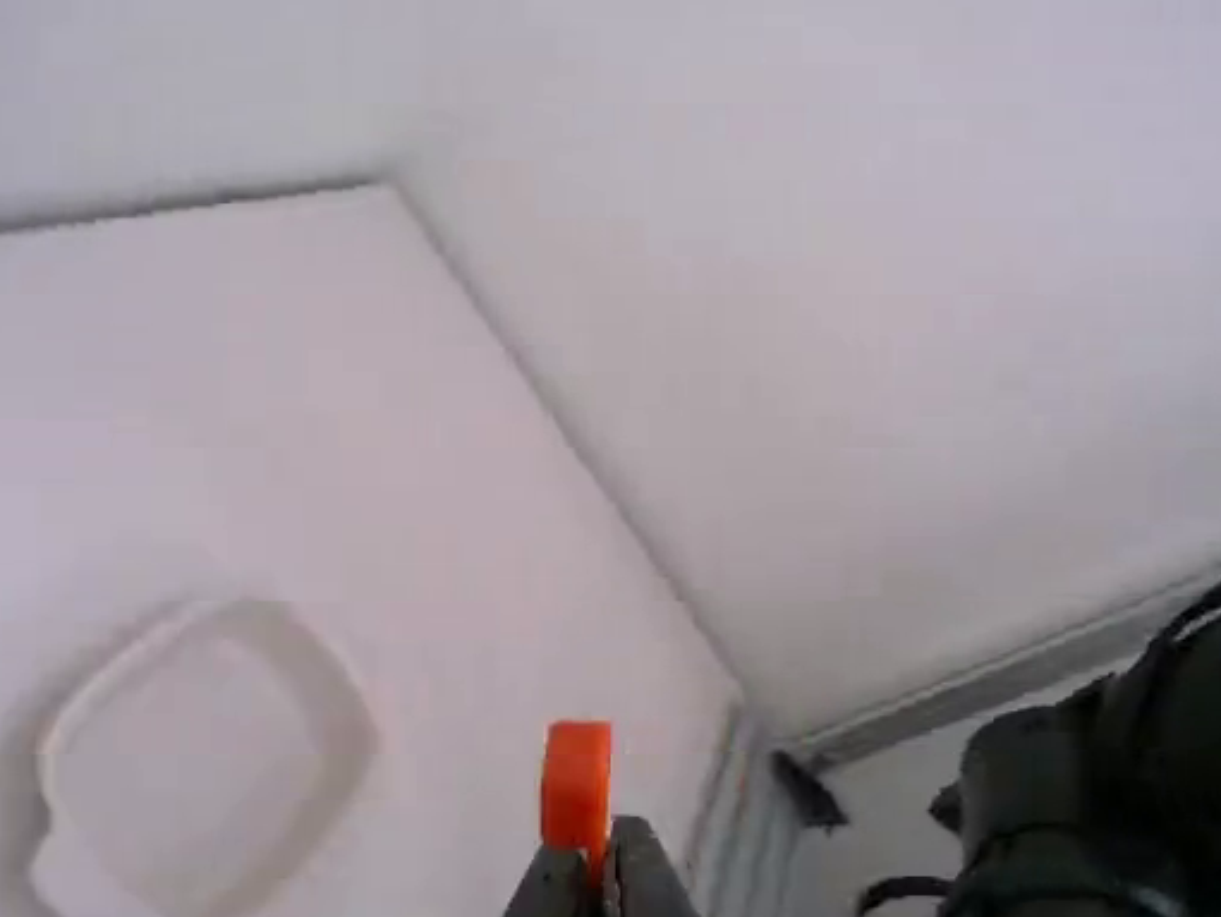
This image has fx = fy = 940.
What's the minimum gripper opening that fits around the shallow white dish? 5.6 inches
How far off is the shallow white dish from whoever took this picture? 19.7 inches
